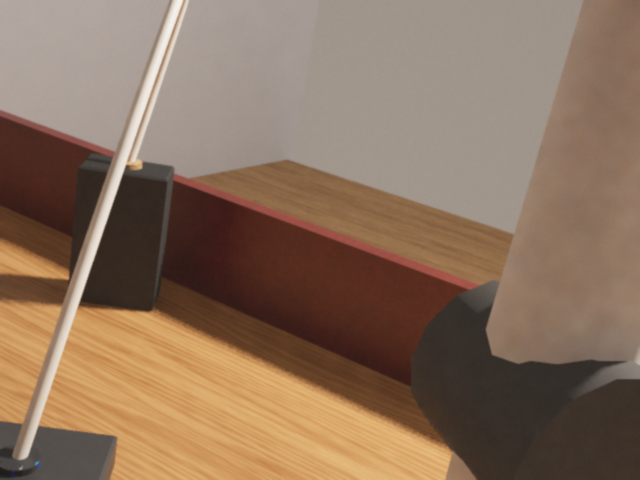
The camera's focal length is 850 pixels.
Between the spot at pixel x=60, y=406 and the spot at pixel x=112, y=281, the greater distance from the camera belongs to the spot at pixel x=112, y=281.
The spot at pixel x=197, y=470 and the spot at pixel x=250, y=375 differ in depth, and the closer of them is the spot at pixel x=197, y=470.
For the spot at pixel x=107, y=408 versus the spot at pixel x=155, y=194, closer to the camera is the spot at pixel x=107, y=408.
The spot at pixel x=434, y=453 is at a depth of 697 mm.
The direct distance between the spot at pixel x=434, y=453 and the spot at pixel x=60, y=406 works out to 302 mm.
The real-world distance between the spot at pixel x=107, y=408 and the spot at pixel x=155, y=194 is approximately 223 mm.
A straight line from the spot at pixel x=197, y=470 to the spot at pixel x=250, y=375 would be 155 mm long.
